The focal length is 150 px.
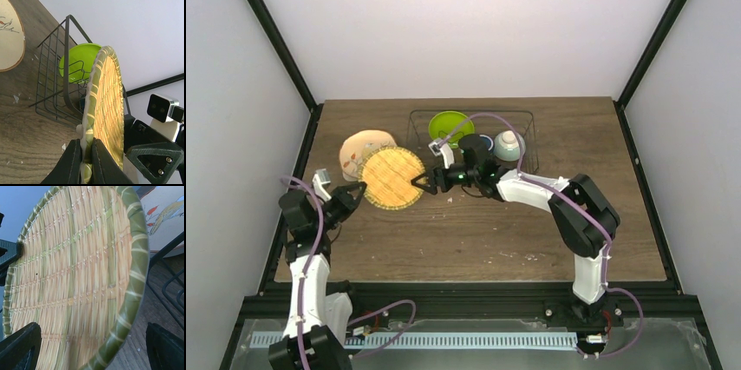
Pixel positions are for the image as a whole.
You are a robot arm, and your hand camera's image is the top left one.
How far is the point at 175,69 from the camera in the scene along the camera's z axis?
889mm

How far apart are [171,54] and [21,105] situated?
0.760m

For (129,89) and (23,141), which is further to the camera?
(129,89)

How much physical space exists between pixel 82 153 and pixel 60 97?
346mm

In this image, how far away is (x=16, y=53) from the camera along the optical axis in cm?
27.4

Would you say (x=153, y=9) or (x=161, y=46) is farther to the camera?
(x=161, y=46)

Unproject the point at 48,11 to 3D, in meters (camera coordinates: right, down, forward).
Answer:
(-0.152, -0.284, 0.521)

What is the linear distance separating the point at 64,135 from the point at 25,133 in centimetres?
11.8

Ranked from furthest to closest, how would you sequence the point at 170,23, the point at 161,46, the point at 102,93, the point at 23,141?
the point at 161,46, the point at 170,23, the point at 23,141, the point at 102,93

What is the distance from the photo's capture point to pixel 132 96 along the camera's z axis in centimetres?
106.1

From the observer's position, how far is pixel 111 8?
21.23 inches

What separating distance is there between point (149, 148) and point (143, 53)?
631 mm

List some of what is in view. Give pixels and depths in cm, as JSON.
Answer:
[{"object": "rack", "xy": [65, 57], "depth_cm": 27.7}]

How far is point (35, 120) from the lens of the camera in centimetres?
30.8

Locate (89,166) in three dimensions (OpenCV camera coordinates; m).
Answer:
(-0.001, 0.039, 0.077)

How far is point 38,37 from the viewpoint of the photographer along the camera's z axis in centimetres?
41.7

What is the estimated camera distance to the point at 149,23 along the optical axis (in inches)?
23.87

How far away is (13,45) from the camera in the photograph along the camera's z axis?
0.279 metres
